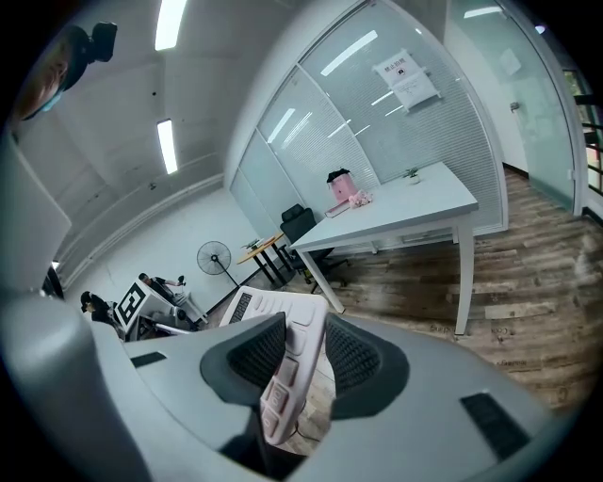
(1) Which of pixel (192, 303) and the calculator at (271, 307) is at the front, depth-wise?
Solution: the calculator at (271, 307)
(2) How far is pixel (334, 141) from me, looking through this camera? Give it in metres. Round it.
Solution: 1.33 metres
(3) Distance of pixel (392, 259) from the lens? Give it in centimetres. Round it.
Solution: 144 centimetres
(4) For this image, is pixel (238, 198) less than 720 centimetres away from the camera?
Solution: yes
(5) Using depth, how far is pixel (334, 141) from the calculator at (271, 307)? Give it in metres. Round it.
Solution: 1.71 metres
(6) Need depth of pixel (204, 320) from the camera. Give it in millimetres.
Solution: 2477 millimetres
